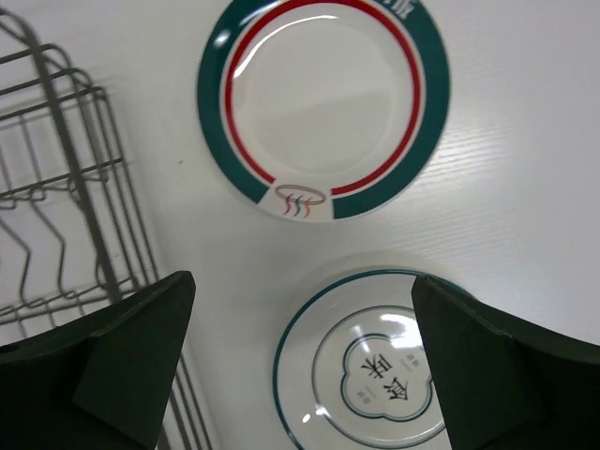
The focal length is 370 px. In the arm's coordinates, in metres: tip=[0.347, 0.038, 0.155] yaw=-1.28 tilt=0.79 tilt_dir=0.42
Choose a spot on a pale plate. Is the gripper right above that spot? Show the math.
Pale plate: pixel (323, 94)
Going straight down, the gripper lands at: (326, 240)
Error right in the image ≈ -0.001 m
Error up in the image ≈ 0.121 m
Image right, in the arm's axes = (cos(yaw), sin(yaw)) = (cos(-1.28), sin(-1.28)) = (0.287, -0.958)
Image up, in the arm's axes = (-sin(yaw), cos(yaw)) = (0.958, 0.287)
Move = error right × image right + error up × image up = -0.001 × (0.287, -0.958) + 0.121 × (0.958, 0.287) = (0.116, 0.036) m
New position = tip + move = (0.347, 0.038) + (0.116, 0.036) = (0.463, 0.074) m
Length of the move = √(0.116² + 0.036²) = 0.121 m
Lined up (within 0.02 m)? 0.121 ≥ 0.02, so no
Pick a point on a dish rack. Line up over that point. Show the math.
Dish rack: pixel (76, 247)
Going straight down, the gripper lands at: (326, 240)
Error right in the image ≈ -0.231 m
Error up in the image ≈ -0.008 m
Image right, in the arm's axes = (cos(yaw), sin(yaw)) = (cos(-1.28), sin(-1.28)) = (0.287, -0.958)
Image up, in the arm's axes = (-sin(yaw), cos(yaw)) = (0.958, 0.287)
Move = error right × image right + error up × image up = -0.231 × (0.287, -0.958) + (-0.008) × (0.958, 0.287) = (-0.074, 0.219) m
New position = tip + move = (0.347, 0.038) + (-0.074, 0.219) = (0.273, 0.257) m
Length of the move = √((-0.074)² + 0.219²) = 0.231 m
Lined up before the move (within 0.02 m)? 0.231 ≥ 0.02, so no
